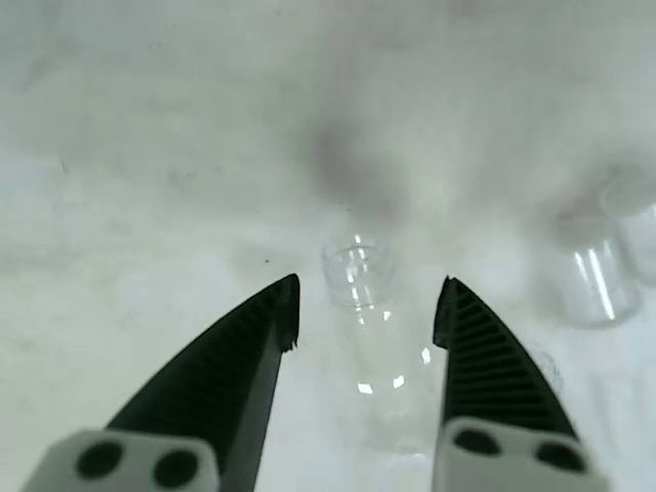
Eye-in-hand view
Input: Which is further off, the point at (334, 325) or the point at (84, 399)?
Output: the point at (84, 399)
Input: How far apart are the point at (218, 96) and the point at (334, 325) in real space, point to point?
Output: 0.083 meters
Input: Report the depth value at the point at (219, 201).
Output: 0.147 meters
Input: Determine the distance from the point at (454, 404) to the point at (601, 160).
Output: 0.084 meters
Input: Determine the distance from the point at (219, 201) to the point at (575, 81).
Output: 0.107 meters
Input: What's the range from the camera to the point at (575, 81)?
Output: 0.120 meters
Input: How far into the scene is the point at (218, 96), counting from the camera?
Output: 0.134 meters
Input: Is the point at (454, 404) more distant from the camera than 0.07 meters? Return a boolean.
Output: true
